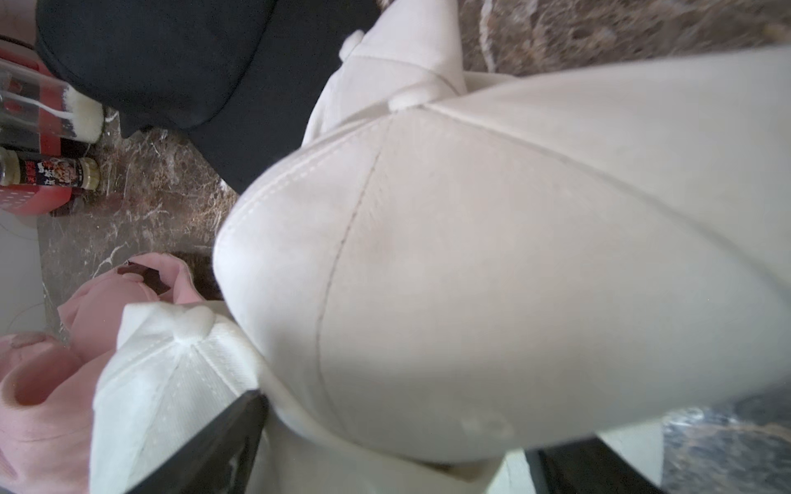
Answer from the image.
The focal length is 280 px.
Fill the blank with left or right so the sentence is incorrect for the camera view: 'The gripper is not to the ___ of the brim @ (253, 132).'
Right

After a pan to centre the brim @ (253, 132) that stops halfway, on which side of centre does the brim @ (253, 132) remain, left or right?
Left

